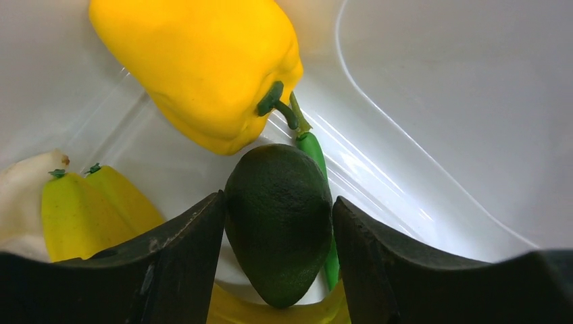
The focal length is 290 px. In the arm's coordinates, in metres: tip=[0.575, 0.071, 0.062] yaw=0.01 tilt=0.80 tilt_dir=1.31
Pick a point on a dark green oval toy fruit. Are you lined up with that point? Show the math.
Dark green oval toy fruit: pixel (277, 192)
Where the gripper would land, going straight down: (277, 201)
Gap right in the picture ≈ -0.004 m
Gap up in the picture ≈ 0.008 m
Picture right, in the arm's axes = (cos(yaw), sin(yaw)) = (cos(0.01), sin(0.01)) = (1.000, 0.010)
Picture up, in the arm's axes = (-sin(yaw), cos(yaw)) = (-0.010, 1.000)
Move = gap right · picture right + gap up · picture up = -0.004 · (1.000, 0.010) + 0.008 · (-0.010, 1.000) = (-0.004, 0.008) m
New position = tip + move = (0.575, 0.071) + (-0.004, 0.008) = (0.571, 0.079) m
Length of the move = √((-0.004)² + 0.008²) = 0.009 m
Lined up (within 0.02 m)? 0.009 < 0.02, so yes
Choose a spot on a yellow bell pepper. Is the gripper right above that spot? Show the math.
Yellow bell pepper: pixel (207, 50)
Where the gripper would land, going straight down: (277, 201)
Gap right in the picture ≈ -0.033 m
Gap up in the picture ≈ 0.066 m
Picture right, in the arm's axes = (cos(yaw), sin(yaw)) = (cos(0.01), sin(0.01)) = (1.000, 0.010)
Picture up, in the arm's axes = (-sin(yaw), cos(yaw)) = (-0.010, 1.000)
Move = gap right · picture right + gap up · picture up = -0.033 · (1.000, 0.010) + 0.066 · (-0.010, 1.000) = (-0.034, 0.066) m
New position = tip + move = (0.575, 0.071) + (-0.034, 0.066) = (0.541, 0.137) m
Length of the move = √((-0.034)² + 0.066²) = 0.074 m
Lined up (within 0.02 m)? 0.074 ≥ 0.02, so no
